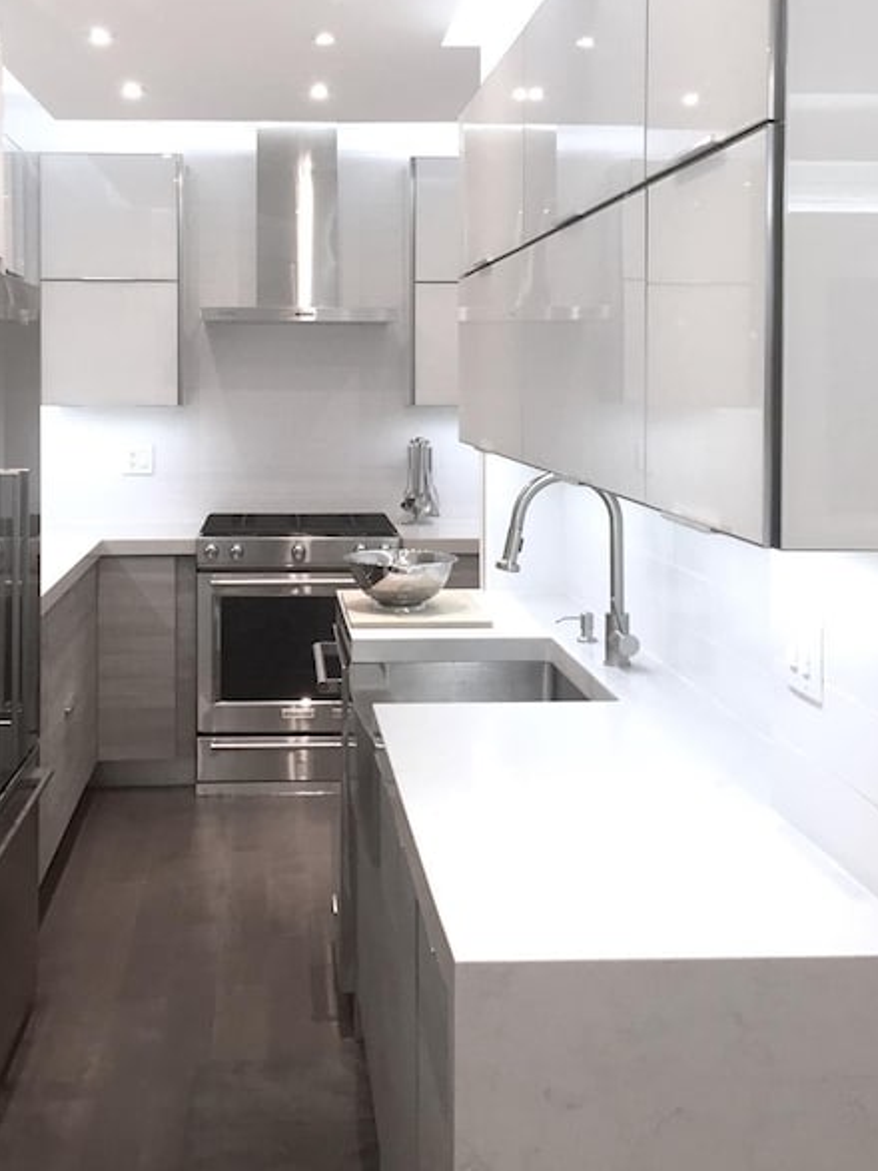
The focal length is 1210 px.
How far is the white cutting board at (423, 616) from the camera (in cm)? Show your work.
Opposite edges: (339, 607), (490, 608)
Real size ~ 37.8 cm
Size in the image = sqrt((490 - 339)**2 + (608 - 607)**2) = 151 px
Depth = focal length * real size / size in the image = 1210 * 37.8 / 151 = 302.9 cm
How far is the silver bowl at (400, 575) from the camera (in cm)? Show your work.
Opposite edges: (349, 568), (451, 572)
Real size ~ 25.3 cm
Size in the image = sqrt((451 - 349)**2 + (572 - 568)**2) = 102 px
Depth = focal length * real size / size in the image = 1210 * 25.3 / 102 = 300.1 cm
